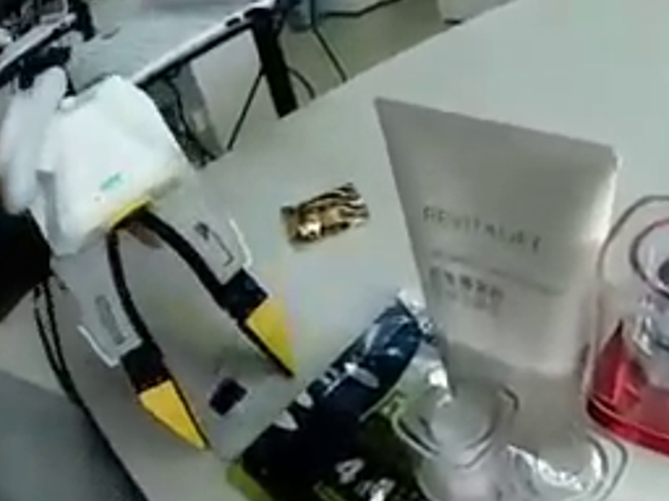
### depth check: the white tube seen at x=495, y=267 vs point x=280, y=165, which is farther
Point x=280, y=165

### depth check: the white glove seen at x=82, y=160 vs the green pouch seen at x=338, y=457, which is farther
The green pouch

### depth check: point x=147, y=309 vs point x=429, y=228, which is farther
Point x=147, y=309

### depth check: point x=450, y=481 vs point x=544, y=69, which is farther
Point x=544, y=69

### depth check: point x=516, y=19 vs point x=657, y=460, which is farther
Point x=516, y=19

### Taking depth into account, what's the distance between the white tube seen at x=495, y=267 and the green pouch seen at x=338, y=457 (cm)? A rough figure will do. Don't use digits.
Eighteen centimetres

